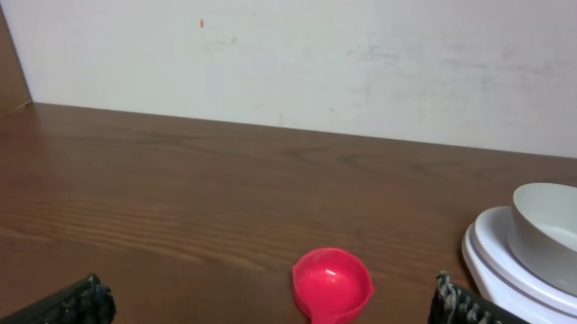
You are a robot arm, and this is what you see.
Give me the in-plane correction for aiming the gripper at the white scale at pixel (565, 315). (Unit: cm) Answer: 23.5 centimetres to the right and 14.2 centimetres down.
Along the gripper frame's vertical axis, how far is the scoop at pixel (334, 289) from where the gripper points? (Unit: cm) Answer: 14.5 centimetres down.
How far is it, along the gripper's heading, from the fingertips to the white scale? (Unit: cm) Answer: 12.2 centimetres.
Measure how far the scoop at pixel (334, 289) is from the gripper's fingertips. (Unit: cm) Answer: 21.9 centimetres.
